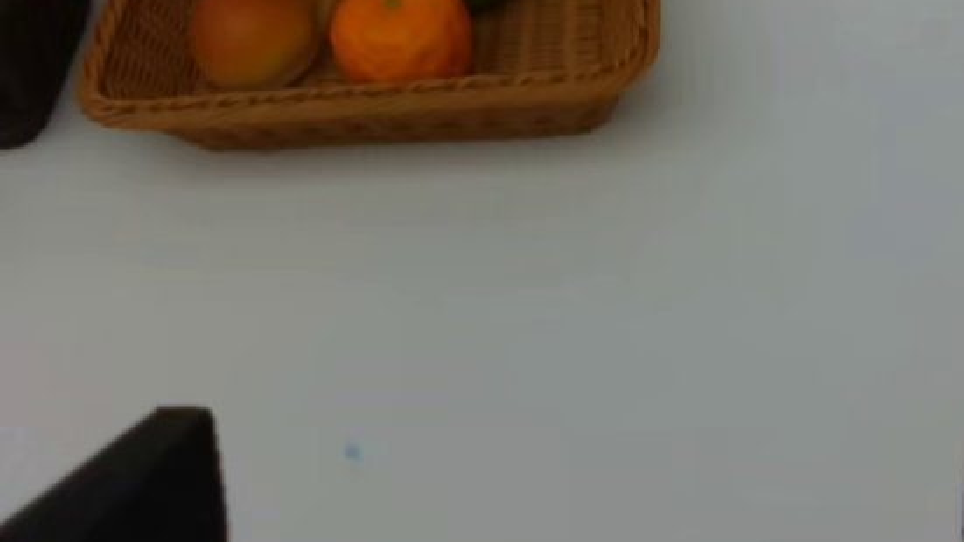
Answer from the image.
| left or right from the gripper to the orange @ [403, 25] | left |
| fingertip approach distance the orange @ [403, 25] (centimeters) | 42.3 |
